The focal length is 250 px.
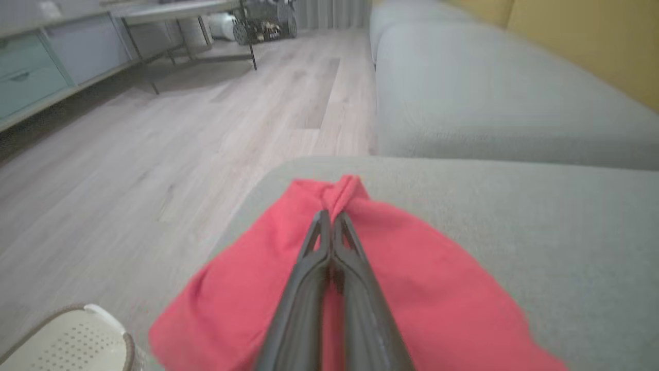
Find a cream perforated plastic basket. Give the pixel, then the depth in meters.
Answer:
(67, 342), 0.458 meters

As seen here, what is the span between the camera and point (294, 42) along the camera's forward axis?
256.9 cm

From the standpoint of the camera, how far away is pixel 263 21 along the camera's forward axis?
2.60m

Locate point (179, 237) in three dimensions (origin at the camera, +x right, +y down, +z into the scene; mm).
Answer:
(-451, 123, 748)

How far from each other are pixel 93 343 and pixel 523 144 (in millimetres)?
933

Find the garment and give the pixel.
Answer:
[422,288]

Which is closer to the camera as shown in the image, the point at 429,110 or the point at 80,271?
the point at 429,110

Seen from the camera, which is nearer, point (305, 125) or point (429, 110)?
point (429, 110)

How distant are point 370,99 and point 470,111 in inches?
38.64

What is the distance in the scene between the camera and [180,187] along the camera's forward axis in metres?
0.92

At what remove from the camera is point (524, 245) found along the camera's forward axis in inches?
8.96

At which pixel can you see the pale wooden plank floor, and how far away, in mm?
[154,155], 1096 mm

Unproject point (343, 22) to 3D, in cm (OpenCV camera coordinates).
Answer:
(16.6, -213.7, 303.8)

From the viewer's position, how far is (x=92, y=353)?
0.49 meters

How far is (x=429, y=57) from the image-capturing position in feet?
2.42

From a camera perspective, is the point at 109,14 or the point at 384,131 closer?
the point at 384,131

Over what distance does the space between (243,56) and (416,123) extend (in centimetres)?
184.7

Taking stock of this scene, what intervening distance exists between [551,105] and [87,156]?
169.6 cm

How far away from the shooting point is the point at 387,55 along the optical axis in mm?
940

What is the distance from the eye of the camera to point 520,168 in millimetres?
327
